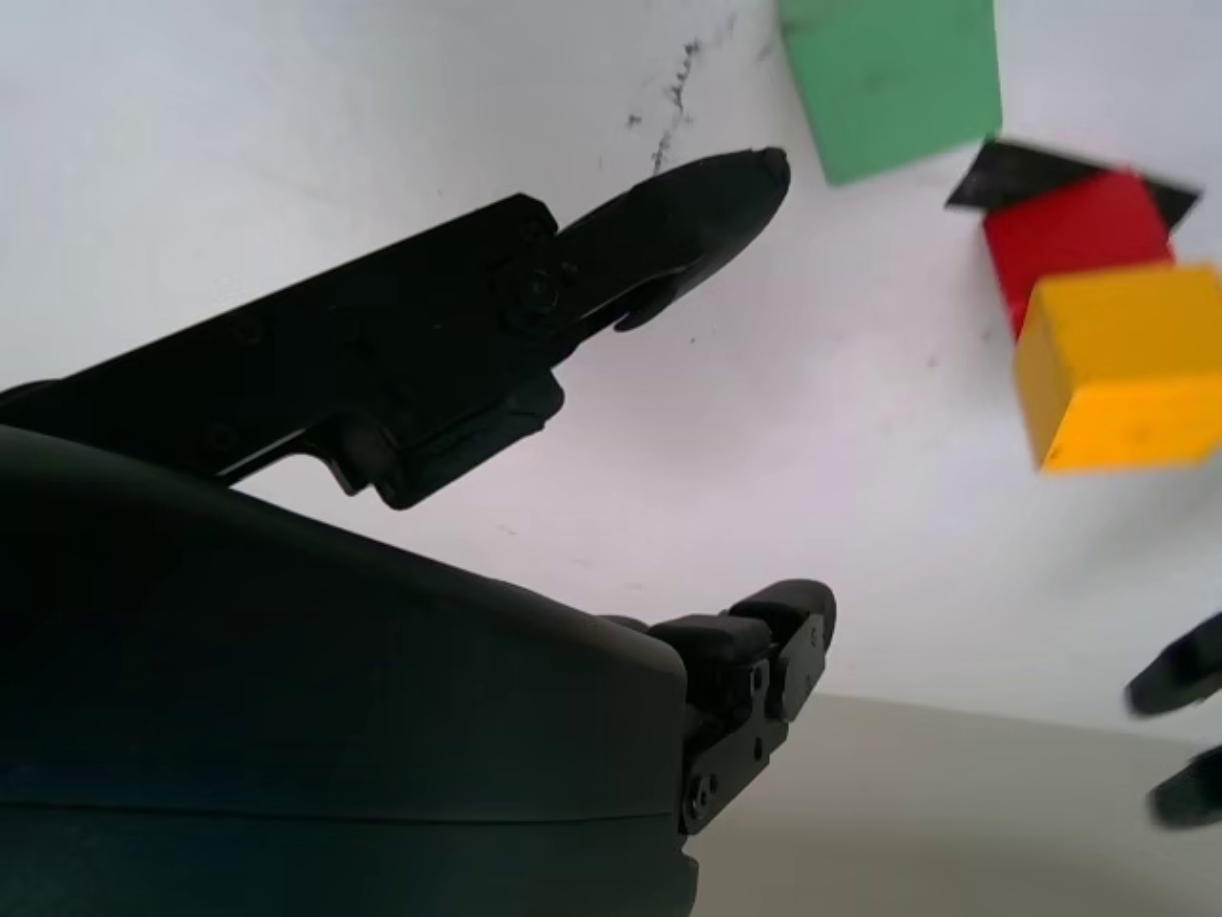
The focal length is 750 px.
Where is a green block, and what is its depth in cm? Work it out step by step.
Location: (898, 75)
Endpoints: (800, 92), (998, 76)
Size in pixels = √((998 - 800)² + (92 - 76)²) = 199 px
Real size ≈ 4.9 cm
Distance = focal length × real size / size in pixels = 750 × 4.9 / 199 = 18.5 cm
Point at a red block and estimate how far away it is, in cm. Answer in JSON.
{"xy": [1096, 224], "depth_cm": 24.8}
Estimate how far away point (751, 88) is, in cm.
25.0
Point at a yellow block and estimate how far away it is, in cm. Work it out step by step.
Location: (1117, 358)
Endpoints: (1115, 269), (1124, 466)
Size in pixels = √((1124 - 1115)² + (466 - 269)²) = 197 px
Real size ≈ 6.1 cm
Distance = focal length × real size / size in pixels = 750 × 6.1 / 197 = 23.2 cm
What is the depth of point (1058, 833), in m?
0.773
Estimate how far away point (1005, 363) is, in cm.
34.8
